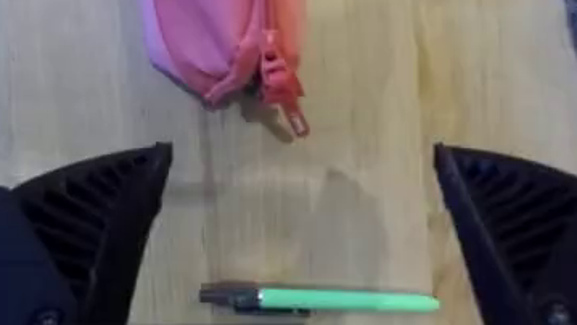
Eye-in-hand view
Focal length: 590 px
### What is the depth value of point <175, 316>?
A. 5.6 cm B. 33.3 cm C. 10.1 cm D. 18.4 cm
B

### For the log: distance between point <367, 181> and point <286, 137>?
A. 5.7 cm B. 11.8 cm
A

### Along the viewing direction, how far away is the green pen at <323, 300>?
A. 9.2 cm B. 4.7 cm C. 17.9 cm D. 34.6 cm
D

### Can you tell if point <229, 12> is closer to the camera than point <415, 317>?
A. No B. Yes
B

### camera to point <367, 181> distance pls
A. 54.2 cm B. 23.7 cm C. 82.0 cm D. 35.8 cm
D

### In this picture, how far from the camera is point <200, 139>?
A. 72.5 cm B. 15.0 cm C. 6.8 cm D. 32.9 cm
D

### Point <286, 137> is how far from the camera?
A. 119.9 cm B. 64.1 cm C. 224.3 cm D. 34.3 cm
D

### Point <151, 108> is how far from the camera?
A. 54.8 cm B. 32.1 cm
B

